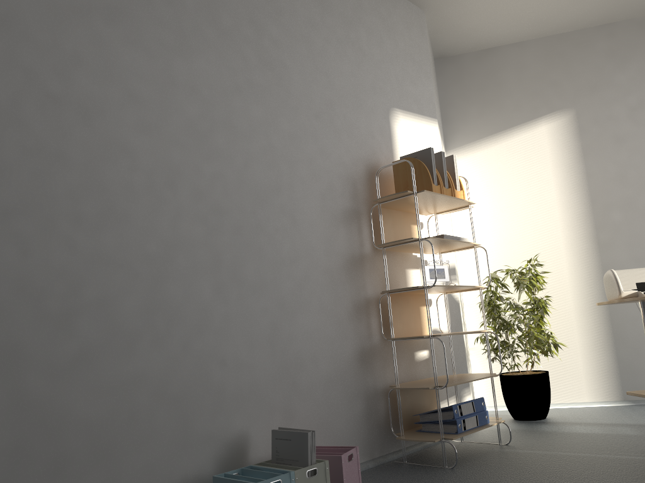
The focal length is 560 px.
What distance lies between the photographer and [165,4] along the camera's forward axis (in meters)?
2.41

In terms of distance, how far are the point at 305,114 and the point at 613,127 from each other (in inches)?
110

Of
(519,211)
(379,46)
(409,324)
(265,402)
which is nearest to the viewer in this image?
(265,402)

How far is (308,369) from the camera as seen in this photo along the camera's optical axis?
2.65m

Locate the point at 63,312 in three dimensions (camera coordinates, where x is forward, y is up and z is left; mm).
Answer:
(1876, -238, 871)

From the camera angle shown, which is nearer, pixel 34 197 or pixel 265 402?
pixel 34 197

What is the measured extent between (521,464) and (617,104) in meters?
3.12

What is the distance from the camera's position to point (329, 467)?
2.17 metres

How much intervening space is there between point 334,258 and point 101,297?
4.18 feet

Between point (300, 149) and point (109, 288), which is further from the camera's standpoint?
point (300, 149)

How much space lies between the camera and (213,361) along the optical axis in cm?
227

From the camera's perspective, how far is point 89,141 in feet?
6.73

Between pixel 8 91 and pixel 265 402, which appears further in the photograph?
pixel 265 402

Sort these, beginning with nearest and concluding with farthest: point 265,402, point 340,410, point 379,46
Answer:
point 265,402, point 340,410, point 379,46

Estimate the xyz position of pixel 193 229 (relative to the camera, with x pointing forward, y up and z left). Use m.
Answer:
(2.32, 0.05, 0.53)

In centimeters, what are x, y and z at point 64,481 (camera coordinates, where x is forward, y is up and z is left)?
(179, -77, 83)

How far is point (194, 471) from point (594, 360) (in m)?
3.29

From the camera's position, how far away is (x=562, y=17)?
4.39 metres

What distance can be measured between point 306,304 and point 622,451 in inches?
67.1

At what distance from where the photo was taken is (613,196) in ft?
14.2

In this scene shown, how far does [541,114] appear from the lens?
4583mm

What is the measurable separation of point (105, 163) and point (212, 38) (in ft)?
2.86

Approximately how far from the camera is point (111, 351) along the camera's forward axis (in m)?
1.97
